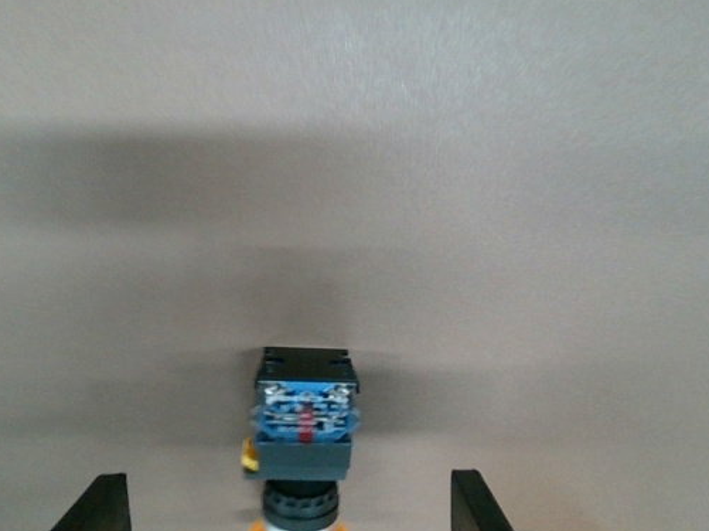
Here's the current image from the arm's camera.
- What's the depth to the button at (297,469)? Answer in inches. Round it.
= 7
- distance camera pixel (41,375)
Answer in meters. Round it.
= 0.20
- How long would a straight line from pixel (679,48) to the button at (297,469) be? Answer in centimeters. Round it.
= 19
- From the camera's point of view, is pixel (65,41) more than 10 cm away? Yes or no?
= Yes
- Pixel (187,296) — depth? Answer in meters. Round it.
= 0.19
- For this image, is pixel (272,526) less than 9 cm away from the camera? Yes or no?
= No
